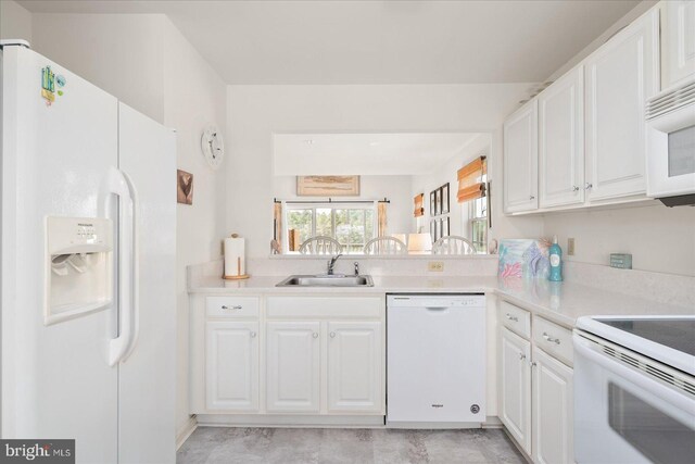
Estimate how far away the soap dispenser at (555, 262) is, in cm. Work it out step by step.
Edges: (555, 237), (556, 282)
Real size ≈ 28.9 cm
Apparent size = √((556 − 555)² + (282 − 237)²) = 45 px
Focal length ≈ 360 px
Distance from the camera = focal length × real size / apparent size = 360 × 28.9 / 45 = 231.2 cm
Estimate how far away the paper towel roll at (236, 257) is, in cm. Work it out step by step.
Edges: (233, 236), (234, 278)
Real size ≈ 29.1 cm
Apparent size = √((234 − 233)² + (278 − 236)²) = 42 px
Distance from the camera = focal length × real size / apparent size = 360 × 29.1 / 42 = 249.4 cm
